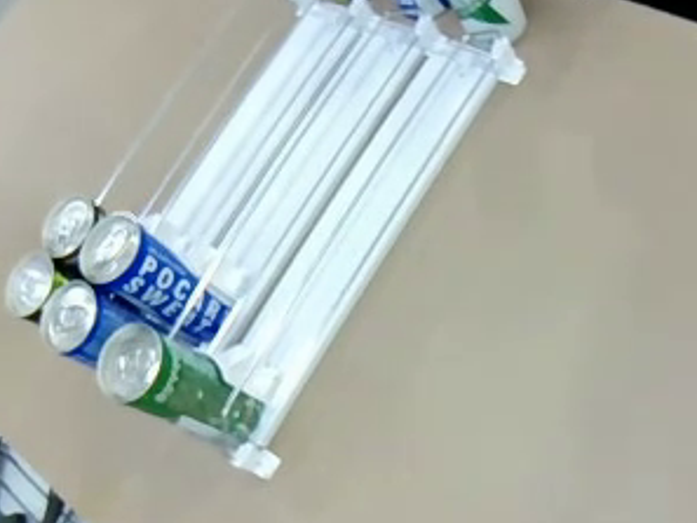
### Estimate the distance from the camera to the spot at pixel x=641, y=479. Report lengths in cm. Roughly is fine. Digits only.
51

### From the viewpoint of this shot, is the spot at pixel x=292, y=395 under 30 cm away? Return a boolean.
False

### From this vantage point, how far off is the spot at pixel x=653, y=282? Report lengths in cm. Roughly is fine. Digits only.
55

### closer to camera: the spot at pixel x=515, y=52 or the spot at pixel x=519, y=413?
spot at pixel x=519, y=413

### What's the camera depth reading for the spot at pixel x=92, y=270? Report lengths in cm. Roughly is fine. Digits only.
57

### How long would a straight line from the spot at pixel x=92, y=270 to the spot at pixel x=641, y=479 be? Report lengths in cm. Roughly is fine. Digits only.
39

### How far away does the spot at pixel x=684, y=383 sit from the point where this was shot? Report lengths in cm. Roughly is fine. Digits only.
52

